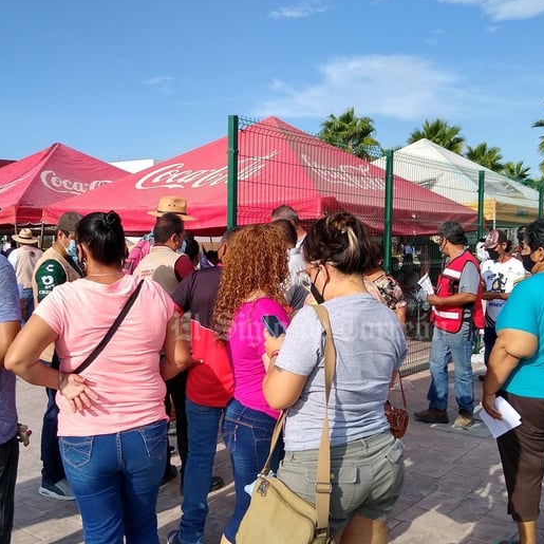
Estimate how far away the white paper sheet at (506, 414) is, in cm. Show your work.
Opposite edges: (496, 397), (516, 427)
True size ~ 19.2 cm
Apparent size = sqrt((516 - 496)**2 + (427 - 397)**2) = 36 px
Focal length ~ 640 px
Depth = focal length * true size / apparent size = 640 * 19.2 / 36 = 341.3 cm
